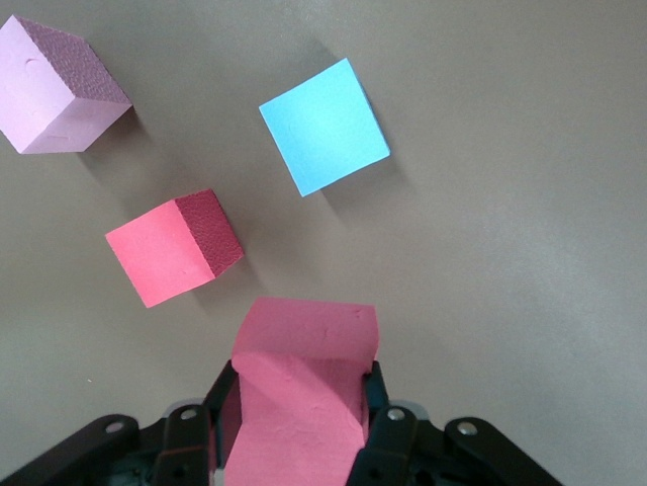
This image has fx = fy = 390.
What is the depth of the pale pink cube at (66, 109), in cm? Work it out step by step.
Real size ≈ 8.4 cm
Endpoints: (66, 32), (66, 152)
Size in pixels = 152 - 32 = 120 px
Depth = focal length · real size / size in pixels = 390 · 8.4 / 120 = 27.3 cm
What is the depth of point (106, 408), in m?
0.390
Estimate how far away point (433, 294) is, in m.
0.309
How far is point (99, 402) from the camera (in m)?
0.390
